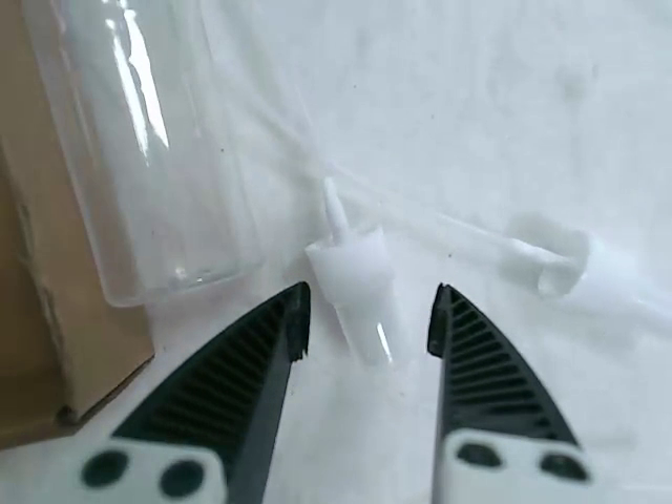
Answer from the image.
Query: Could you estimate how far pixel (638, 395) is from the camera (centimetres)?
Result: 15.8 cm
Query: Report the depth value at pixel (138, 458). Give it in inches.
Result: 2.9 in
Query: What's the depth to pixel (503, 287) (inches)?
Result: 6.1 in
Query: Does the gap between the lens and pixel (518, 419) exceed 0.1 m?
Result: Nope
